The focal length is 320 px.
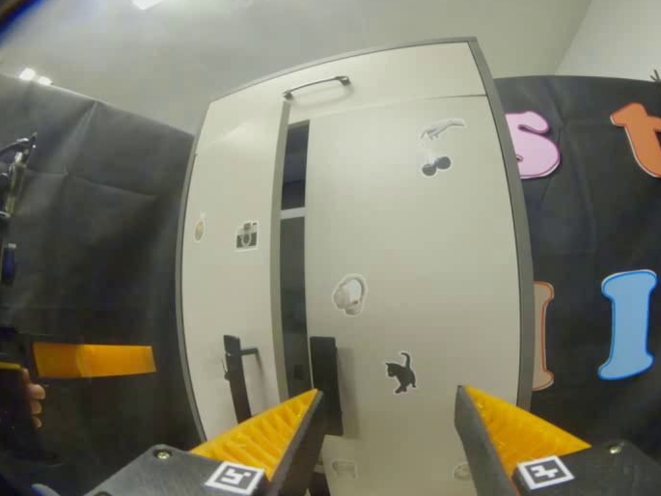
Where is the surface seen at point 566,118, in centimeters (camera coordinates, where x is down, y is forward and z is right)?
(-39.8, 56.3, 58.0)

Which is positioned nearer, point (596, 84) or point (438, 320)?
point (438, 320)

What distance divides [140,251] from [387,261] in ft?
2.892

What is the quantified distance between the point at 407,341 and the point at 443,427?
0.132m

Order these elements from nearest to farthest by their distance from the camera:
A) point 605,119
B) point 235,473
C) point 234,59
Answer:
point 235,473 < point 605,119 < point 234,59

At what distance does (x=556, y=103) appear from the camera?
583 mm

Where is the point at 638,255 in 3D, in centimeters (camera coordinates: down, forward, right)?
(0.6, 44.2, 67.8)

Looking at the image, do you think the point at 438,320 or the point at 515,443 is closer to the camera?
the point at 515,443

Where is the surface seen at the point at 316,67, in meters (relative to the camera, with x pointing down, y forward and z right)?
(-0.358, 0.463, -0.041)

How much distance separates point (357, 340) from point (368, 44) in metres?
1.900

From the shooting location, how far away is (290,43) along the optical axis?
1.458 m

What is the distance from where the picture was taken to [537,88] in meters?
0.620

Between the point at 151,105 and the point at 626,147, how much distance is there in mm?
1919

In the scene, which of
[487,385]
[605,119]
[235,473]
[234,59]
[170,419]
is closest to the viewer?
[235,473]

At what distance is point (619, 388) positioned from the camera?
43.3 cm

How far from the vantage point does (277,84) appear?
488 mm

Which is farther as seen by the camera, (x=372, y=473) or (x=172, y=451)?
(x=372, y=473)

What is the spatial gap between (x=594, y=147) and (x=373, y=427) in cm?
82.0

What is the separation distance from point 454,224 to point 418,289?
0.303ft

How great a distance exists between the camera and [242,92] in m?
0.524

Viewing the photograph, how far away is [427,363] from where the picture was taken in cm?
31.6

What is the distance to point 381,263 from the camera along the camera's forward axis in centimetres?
35.8

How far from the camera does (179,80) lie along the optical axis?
1.362 metres
